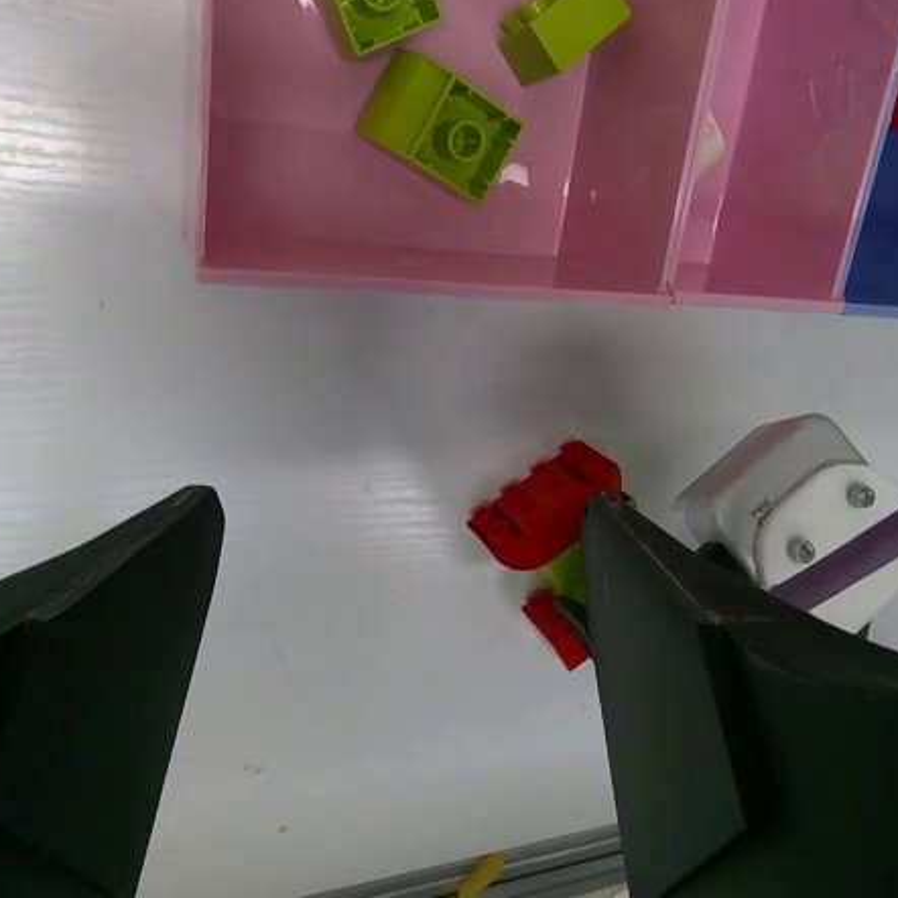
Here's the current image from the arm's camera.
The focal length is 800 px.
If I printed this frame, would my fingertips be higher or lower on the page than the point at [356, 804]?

Higher

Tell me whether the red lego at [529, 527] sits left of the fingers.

No

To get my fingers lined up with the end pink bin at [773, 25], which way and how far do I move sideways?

5.6 in to the right

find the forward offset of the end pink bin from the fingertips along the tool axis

9.3 in

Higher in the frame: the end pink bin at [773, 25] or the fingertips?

The end pink bin at [773, 25]

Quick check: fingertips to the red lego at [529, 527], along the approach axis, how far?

3.5 in

